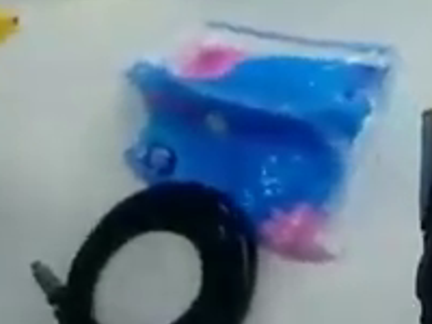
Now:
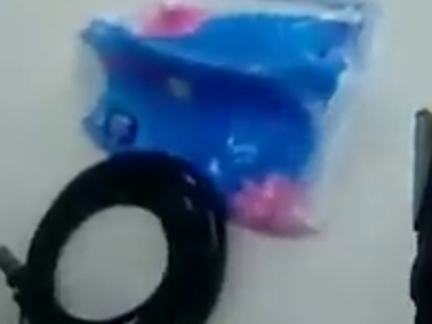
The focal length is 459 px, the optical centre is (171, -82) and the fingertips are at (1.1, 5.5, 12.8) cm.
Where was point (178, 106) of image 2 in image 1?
[214, 142]
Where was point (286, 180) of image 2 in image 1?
[311, 210]
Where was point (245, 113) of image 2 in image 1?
[276, 149]
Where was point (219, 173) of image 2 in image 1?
[250, 204]
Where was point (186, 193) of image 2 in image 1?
[221, 221]
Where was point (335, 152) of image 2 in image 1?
[358, 185]
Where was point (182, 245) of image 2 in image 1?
[215, 267]
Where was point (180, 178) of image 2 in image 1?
[215, 207]
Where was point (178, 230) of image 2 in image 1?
[211, 254]
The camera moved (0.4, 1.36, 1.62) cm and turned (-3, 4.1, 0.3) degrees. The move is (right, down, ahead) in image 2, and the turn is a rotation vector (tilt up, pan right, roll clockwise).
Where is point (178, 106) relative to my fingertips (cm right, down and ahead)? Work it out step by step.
In image 1: (214, 142)
Lens distortion: too large to triangulate
Depth ≈ 20.1 cm
Right of the camera ≈ 0.3 cm
Down from the camera ≈ 8.8 cm
Offset = (right, down, depth) - fingertips = (0.3, 8.8, 20.1) - (1.1, 5.5, 12.8) = (-0.8, 3.3, 7.3) cm
If I closed now, would that point be between the fingertips? no
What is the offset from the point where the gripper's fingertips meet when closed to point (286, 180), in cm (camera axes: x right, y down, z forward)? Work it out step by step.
In image 1: (311, 210)
Lens distortion: too large to triangulate
Depth ≈ 15.1 cm
Right of the camera ≈ 4.4 cm
Down from the camera ≈ 10.0 cm
Offset = (right, down, depth) - fingertips = (4.4, 10.0, 15.1) - (1.1, 5.5, 12.8) = (3.3, 4.5, 2.3) cm
If I closed now, would that point be between the fingertips? no
